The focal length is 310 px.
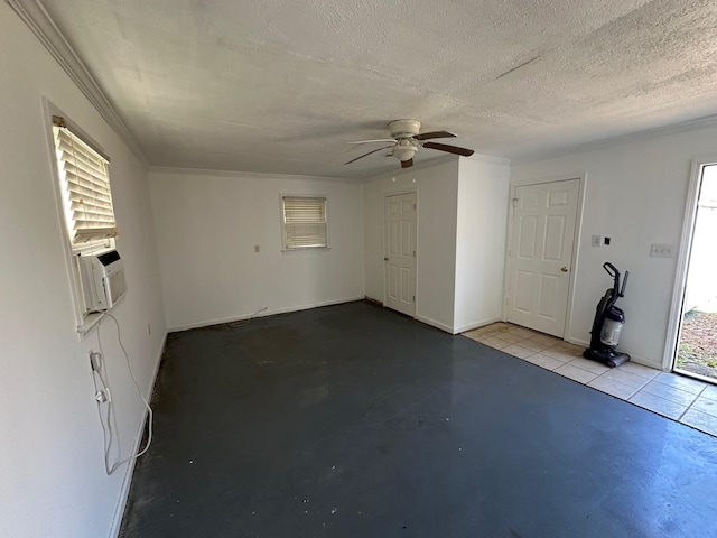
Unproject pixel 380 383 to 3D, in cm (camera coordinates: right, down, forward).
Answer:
(21, 108, 289)

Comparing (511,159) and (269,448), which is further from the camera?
(511,159)

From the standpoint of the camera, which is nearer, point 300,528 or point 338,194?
point 300,528

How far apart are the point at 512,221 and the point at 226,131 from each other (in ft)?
12.0

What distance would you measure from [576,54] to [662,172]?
226cm

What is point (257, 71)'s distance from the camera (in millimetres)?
1650

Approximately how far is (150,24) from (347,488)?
96.7 inches

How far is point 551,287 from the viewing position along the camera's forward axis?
3.88m

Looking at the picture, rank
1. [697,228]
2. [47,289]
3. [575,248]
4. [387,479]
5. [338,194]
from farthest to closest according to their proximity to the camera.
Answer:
[338,194] → [575,248] → [697,228] → [387,479] → [47,289]

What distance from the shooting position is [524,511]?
63.0 inches

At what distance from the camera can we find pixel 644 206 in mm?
3033

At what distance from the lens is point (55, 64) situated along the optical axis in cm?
140

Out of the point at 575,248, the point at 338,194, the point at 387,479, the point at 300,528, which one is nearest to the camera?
the point at 300,528

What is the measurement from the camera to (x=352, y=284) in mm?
5809

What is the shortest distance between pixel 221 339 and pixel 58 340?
3.02 metres

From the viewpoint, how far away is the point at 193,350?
12.2 feet

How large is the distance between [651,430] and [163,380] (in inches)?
161

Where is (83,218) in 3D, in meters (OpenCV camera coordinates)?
(-1.38, -0.26, 1.54)

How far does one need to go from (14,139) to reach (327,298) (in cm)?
471

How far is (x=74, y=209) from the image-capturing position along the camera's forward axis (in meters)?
1.46

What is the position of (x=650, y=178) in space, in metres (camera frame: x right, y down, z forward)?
(2.83, -0.87, 2.98)

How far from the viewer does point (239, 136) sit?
9.14ft

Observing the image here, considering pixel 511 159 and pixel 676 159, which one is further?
pixel 511 159
